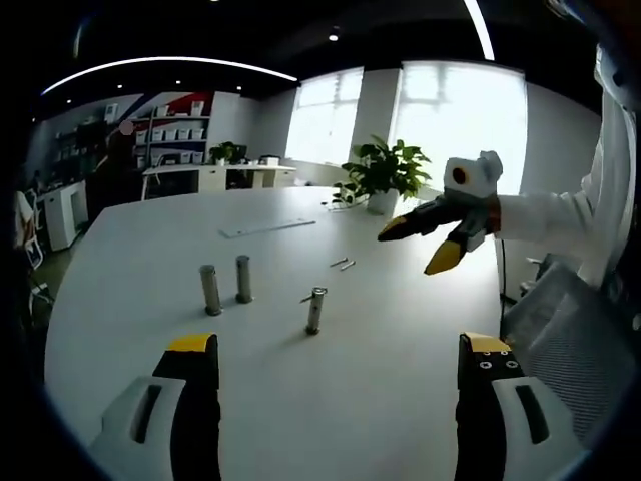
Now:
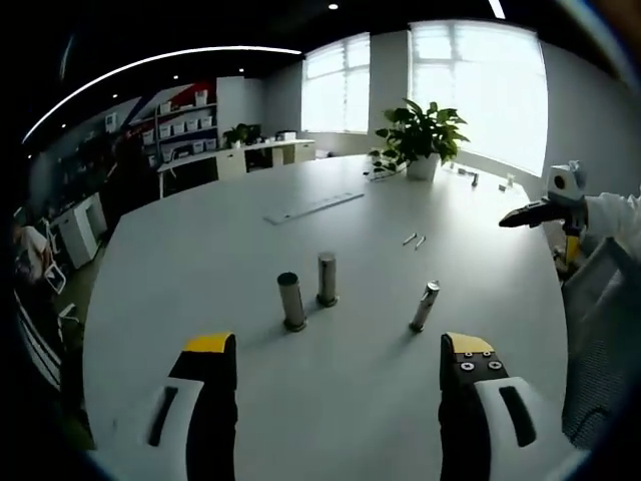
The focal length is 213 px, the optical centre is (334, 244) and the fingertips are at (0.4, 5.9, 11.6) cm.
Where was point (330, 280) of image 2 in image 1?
[244, 279]
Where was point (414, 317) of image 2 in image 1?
[308, 320]
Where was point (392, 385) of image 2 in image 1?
[274, 370]
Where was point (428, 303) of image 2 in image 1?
[314, 306]
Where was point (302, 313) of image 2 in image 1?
[218, 300]
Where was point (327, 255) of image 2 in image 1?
[242, 256]
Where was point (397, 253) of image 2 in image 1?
[322, 271]
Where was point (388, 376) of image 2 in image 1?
[272, 362]
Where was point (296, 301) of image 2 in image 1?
[213, 289]
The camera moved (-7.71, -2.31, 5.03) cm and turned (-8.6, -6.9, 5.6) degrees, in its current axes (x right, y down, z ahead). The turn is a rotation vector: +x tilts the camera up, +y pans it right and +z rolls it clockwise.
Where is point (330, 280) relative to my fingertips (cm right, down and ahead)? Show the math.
In image 1: (244, 279)
Lens distortion: too large to triangulate
Estimated depth ≈ 22.5 cm
Right of the camera = (x − centre x) × depth ÷ focal length = (330 − 334) × 22.5 ÷ 213 = -0.4 cm
Down from the camera = (y − centre y) × depth ÷ focal length = (280 − 244) × 22.5 ÷ 213 = 3.8 cm
Offset = (right, down, depth) − fingertips = (-0.4, 3.8, 22.5) − (0.4, 5.9, 11.6) = (-0.8, -2.1, 10.9) cm
Between the fingers? no
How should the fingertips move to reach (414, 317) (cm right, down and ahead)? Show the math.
In image 1: (308, 320)
Lens distortion: too large to triangulate
Estimated depth ≈ 20.6 cm
Right of the camera ≈ 8.5 cm
Down from the camera ≈ 7.7 cm
Offset = (right, down, depth) − fingertips = (8.5, 7.7, 20.6) − (0.4, 5.9, 11.6) = (8.1, 1.8, 9.0) cm
Between the fingers? no
